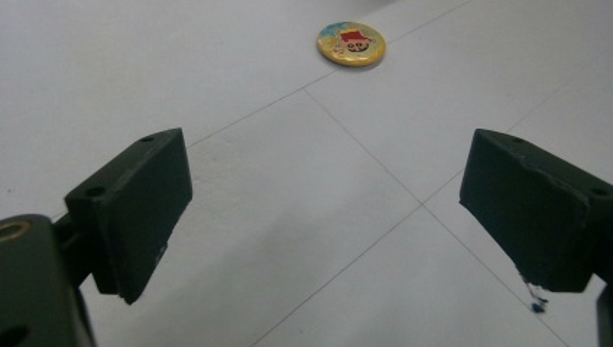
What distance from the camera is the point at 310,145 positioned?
0.534ft

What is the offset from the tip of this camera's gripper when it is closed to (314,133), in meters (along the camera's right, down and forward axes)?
(-0.001, -0.017, 0.059)

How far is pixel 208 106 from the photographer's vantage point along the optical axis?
0.17m

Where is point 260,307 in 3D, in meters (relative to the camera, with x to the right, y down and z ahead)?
(-0.018, 0.052, 0.122)

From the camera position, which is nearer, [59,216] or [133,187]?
[133,187]

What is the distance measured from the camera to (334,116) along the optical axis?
17.4 centimetres

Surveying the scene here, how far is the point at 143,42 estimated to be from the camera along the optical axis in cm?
19.6

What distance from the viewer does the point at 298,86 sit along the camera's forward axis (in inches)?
7.23

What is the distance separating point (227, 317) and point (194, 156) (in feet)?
0.25

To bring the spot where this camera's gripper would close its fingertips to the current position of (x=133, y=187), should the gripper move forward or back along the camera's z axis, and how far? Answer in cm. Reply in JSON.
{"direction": "back", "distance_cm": 4.0}

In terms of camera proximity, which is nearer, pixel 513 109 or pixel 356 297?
pixel 356 297

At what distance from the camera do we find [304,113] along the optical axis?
17.3cm

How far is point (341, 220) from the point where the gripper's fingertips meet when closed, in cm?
4.5

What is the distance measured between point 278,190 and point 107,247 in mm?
91

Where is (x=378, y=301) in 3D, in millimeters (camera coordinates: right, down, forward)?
(29, 51, 126)

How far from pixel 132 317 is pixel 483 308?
138mm

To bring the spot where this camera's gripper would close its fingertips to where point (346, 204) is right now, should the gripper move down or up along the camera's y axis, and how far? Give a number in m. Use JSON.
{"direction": "down", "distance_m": 0.019}

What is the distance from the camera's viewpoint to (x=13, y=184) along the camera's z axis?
0.14 m

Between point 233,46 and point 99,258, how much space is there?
0.17m

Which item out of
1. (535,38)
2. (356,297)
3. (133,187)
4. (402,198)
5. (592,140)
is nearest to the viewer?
(133,187)

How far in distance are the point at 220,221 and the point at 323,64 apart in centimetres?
11.5

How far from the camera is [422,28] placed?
0.715ft

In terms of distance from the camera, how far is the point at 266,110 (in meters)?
0.17

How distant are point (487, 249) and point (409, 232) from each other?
3.5 cm

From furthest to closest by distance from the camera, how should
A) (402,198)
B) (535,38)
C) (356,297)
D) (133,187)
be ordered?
(535,38) → (402,198) → (356,297) → (133,187)

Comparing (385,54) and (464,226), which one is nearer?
(464,226)

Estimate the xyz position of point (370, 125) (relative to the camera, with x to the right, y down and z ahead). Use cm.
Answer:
(3.5, -2.7, 17.2)
